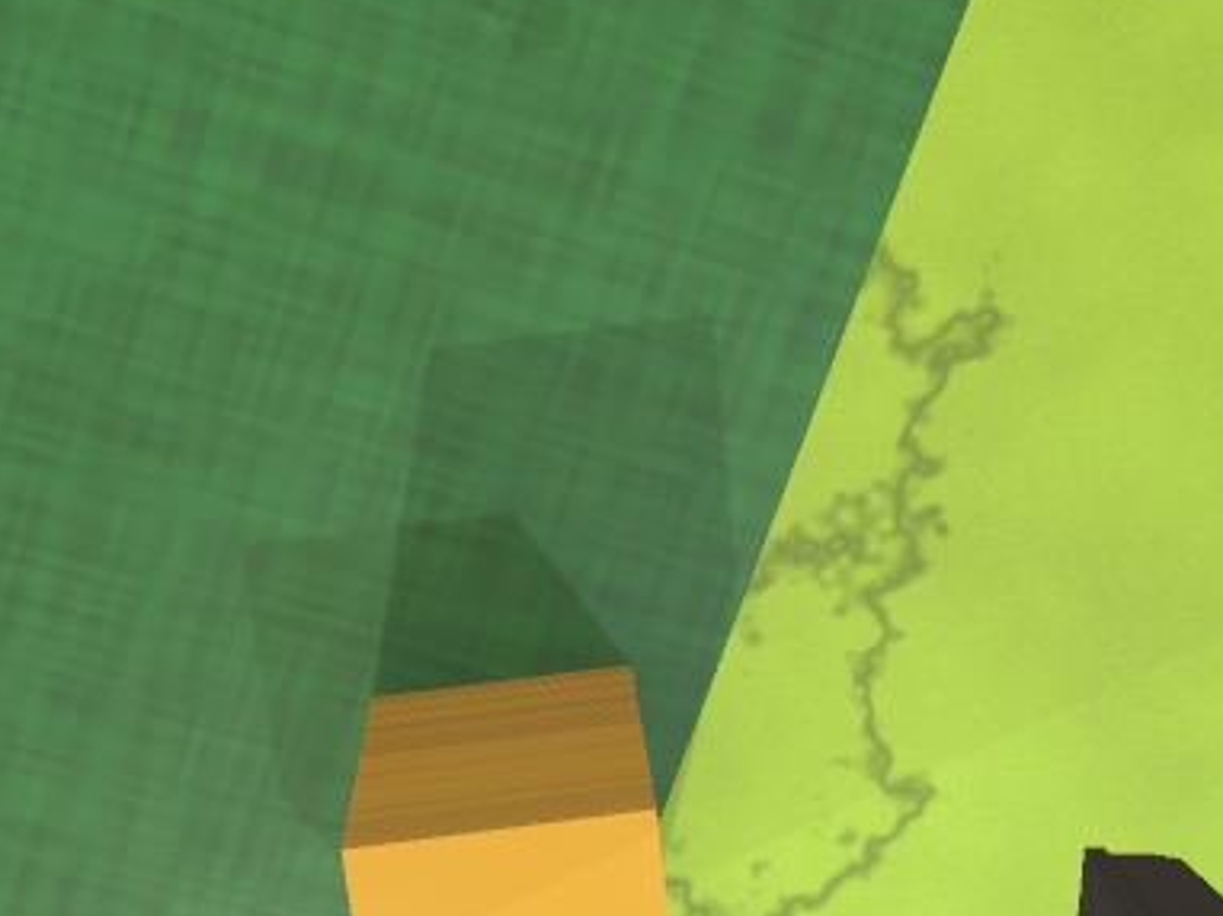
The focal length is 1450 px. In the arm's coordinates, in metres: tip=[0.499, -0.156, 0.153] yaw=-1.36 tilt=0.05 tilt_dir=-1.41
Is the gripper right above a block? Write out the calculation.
Block: at (510, 859)
Going straight down, the gripper lands at: (464, 476)
Offset right in the picture ~ 0.007 m
Offset up in the picture ~ -0.033 m
Picture right, in the arm's axes = (cos(yaw), sin(yaw)) = (cos(-1.36), sin(-1.36)) = (0.209, -0.978)
Picture up, in the arm's axes = (-sin(yaw), cos(yaw)) = (0.978, 0.209)
Move = offset right * picture right + offset up * picture up = 0.007 * (0.209, -0.978) + (-0.033) * (0.978, 0.209) = (-0.031, -0.014) m
Goal = tip + move = (0.499, -0.156) + (-0.031, -0.014) = (0.468, -0.170) m
Distance to move = sqrt((-0.031)**2 + (-0.014)**2) = 0.034 m
Lined up (within 0.02 m)? 0.034 >= 0.02, so no
